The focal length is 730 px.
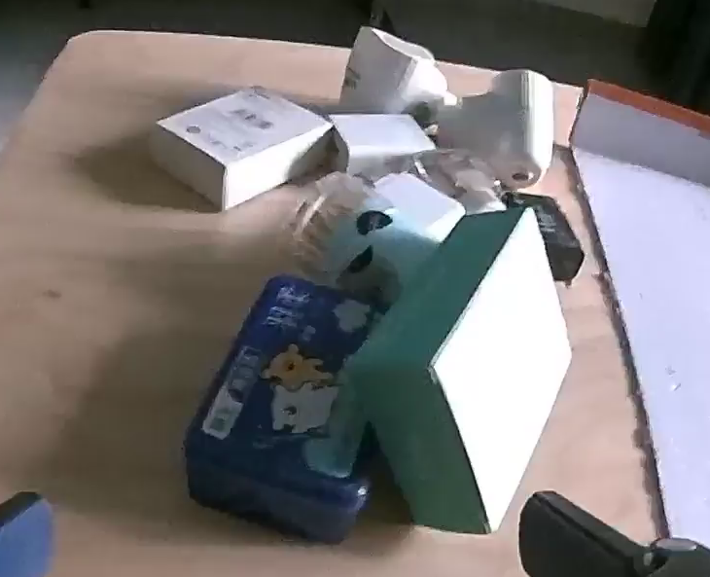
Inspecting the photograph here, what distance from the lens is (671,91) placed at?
149.9cm

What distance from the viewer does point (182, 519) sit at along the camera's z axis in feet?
0.73

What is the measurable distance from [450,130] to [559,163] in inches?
3.62

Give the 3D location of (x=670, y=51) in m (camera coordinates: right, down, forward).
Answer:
(0.752, -0.563, 1.542)

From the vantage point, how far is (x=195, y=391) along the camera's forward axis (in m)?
0.26

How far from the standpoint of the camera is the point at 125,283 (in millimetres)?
299

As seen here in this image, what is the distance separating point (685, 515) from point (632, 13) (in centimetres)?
174.6

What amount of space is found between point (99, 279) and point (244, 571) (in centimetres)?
14.6

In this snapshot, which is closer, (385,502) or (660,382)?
(385,502)

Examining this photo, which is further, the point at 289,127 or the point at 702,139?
the point at 702,139

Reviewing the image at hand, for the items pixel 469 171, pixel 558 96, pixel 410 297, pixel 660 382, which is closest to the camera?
pixel 410 297

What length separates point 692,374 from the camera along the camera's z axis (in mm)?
321

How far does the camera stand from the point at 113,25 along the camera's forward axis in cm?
132.9

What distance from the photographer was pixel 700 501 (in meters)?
0.27

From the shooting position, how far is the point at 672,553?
0.10 meters

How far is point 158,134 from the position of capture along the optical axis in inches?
13.91

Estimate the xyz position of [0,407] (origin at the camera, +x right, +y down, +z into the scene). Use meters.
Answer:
(-0.128, 0.042, 0.238)

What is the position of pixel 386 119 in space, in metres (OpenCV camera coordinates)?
(0.018, -0.093, 0.392)

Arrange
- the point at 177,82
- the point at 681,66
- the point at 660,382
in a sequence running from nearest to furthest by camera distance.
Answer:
the point at 660,382 < the point at 177,82 < the point at 681,66

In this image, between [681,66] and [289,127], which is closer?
[289,127]

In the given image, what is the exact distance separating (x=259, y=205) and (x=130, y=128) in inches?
3.92

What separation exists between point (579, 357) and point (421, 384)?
0.14m

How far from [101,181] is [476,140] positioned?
20.1 cm
